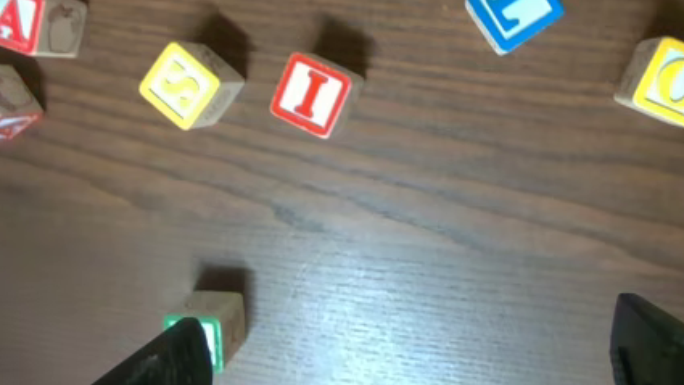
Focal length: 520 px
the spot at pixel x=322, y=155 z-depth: 26.8 centimeters
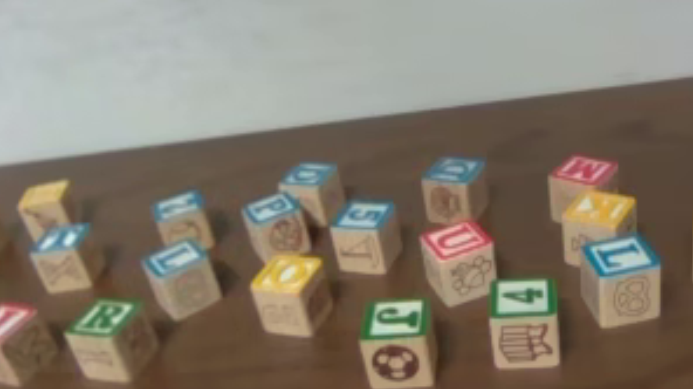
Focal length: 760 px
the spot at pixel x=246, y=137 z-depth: 64.9 centimeters
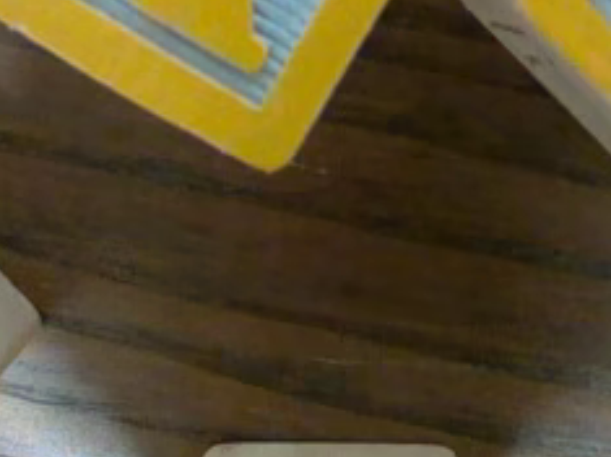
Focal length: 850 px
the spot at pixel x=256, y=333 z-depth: 9.4 centimeters
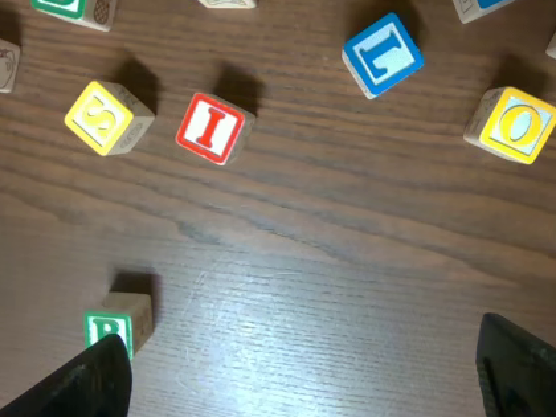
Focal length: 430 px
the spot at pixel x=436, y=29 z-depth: 23.0 centimeters
